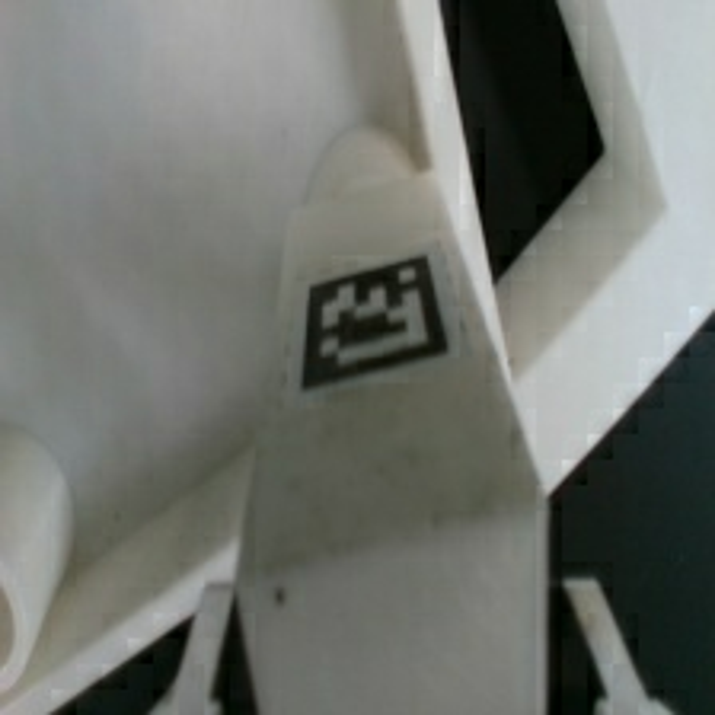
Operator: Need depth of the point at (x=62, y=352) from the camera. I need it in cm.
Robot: 14.2 centimetres.
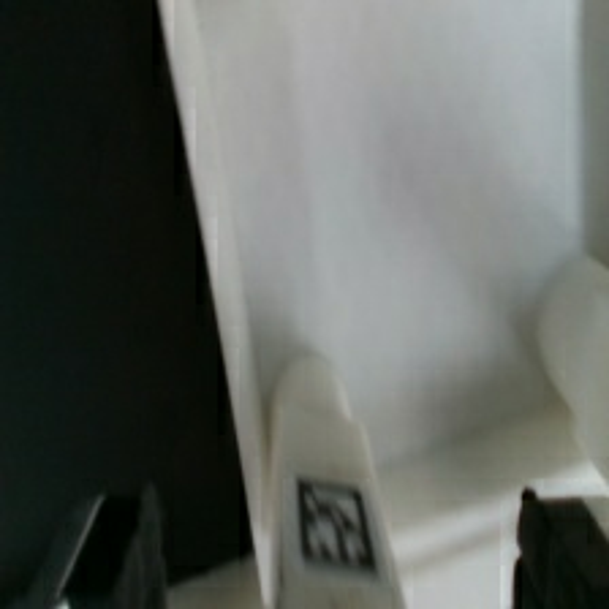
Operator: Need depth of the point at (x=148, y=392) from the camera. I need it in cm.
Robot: 17.8 centimetres.
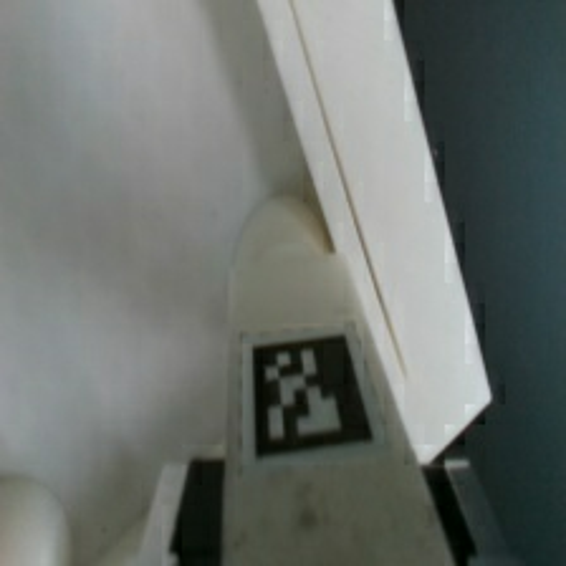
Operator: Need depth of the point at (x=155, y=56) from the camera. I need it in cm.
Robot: 11.9 centimetres.
